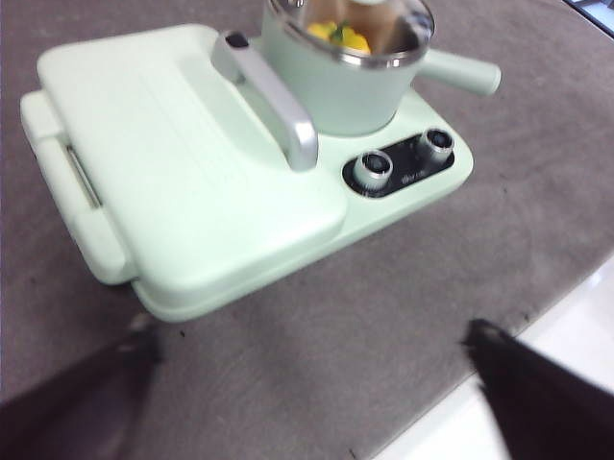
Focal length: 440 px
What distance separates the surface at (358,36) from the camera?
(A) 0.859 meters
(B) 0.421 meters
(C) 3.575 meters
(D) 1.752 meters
B
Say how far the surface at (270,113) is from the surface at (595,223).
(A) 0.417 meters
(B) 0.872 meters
A
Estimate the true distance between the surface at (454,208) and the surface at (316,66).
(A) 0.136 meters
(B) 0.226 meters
B
